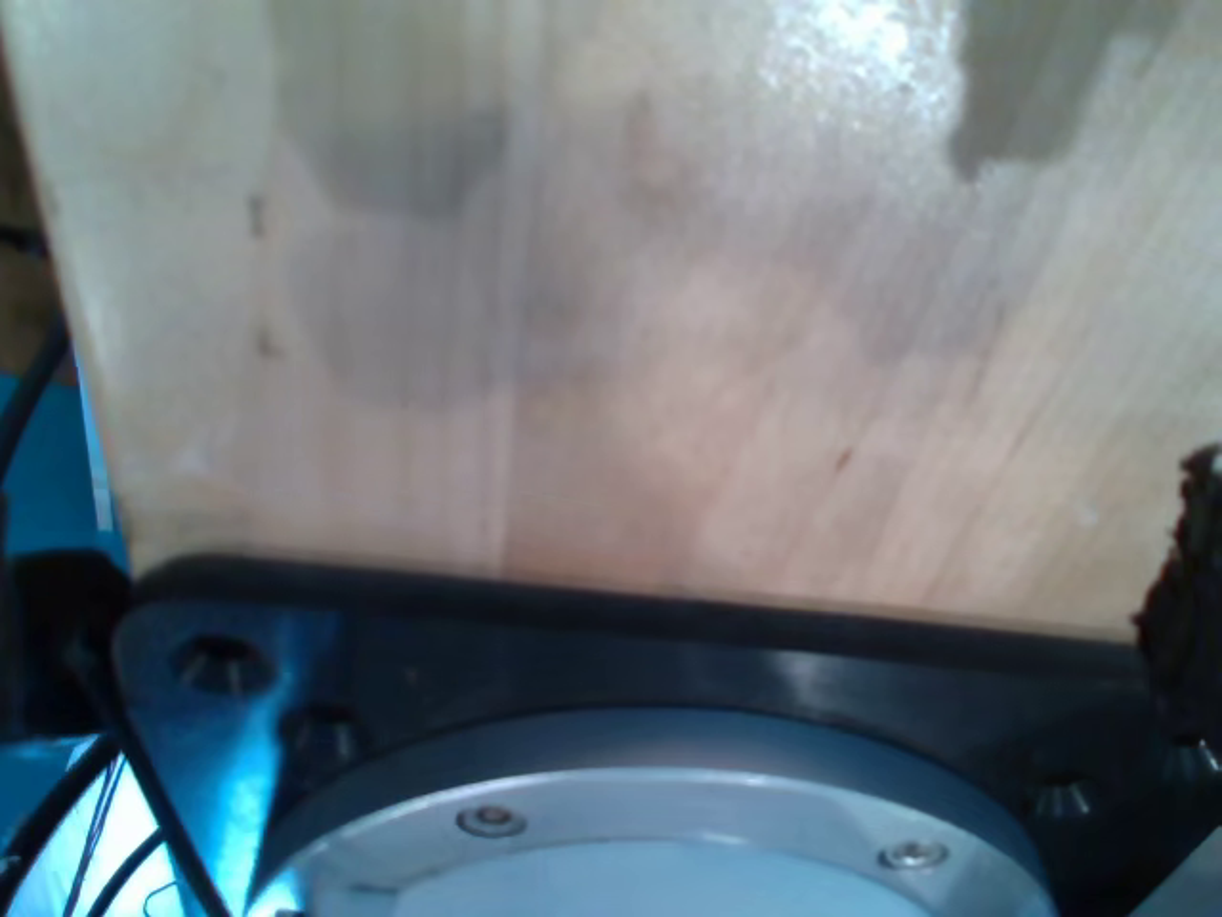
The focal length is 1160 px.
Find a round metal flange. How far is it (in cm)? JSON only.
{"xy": [707, 812], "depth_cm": 14.2}
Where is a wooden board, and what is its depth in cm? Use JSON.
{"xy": [783, 300], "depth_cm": 10.6}
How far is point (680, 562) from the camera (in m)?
0.132
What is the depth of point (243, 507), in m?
0.127
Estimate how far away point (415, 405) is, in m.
0.116
